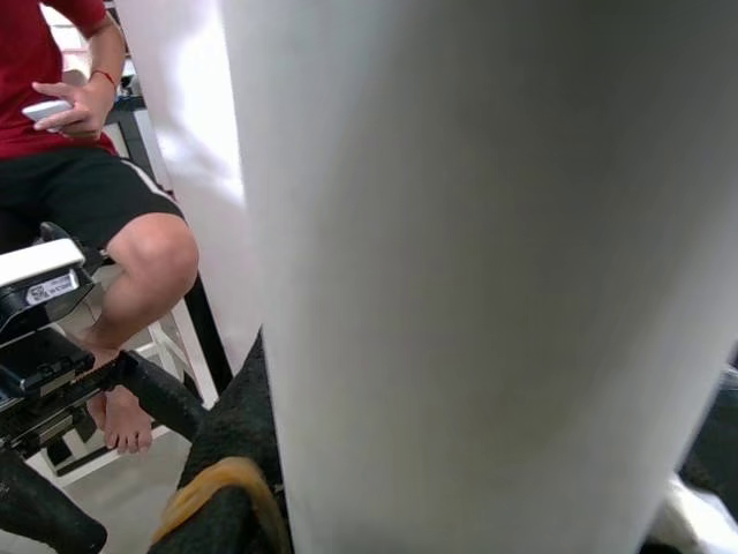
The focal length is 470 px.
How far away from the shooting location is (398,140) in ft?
0.16

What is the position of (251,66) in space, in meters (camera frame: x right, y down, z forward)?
(-0.013, -0.022, 0.050)

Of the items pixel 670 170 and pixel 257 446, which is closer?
pixel 670 170

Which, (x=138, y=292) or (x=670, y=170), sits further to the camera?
(x=138, y=292)

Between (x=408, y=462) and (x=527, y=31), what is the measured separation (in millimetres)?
52

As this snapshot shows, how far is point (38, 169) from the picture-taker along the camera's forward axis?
80.7 cm

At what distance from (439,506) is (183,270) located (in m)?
0.83

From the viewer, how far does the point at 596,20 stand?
0.04 m

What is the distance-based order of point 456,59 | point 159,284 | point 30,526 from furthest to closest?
1. point 159,284
2. point 30,526
3. point 456,59

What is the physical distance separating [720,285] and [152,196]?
2.950 ft

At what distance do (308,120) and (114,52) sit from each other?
3.366 feet

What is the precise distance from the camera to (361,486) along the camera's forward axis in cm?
6.3

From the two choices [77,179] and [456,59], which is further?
[77,179]

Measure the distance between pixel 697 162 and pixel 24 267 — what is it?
0.812 ft

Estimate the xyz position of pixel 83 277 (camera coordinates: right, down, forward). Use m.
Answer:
(-0.142, 0.003, 0.228)

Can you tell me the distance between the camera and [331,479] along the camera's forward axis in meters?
0.06

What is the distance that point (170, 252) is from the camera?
787 mm

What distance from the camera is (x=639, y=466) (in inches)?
2.42

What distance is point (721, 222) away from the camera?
49 millimetres

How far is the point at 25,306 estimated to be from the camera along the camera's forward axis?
0.20m

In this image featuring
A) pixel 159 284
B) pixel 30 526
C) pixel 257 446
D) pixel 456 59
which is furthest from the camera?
pixel 159 284

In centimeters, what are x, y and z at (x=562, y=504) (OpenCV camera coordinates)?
(2.6, 3.2, 6.3)

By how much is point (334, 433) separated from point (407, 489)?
0.042 feet
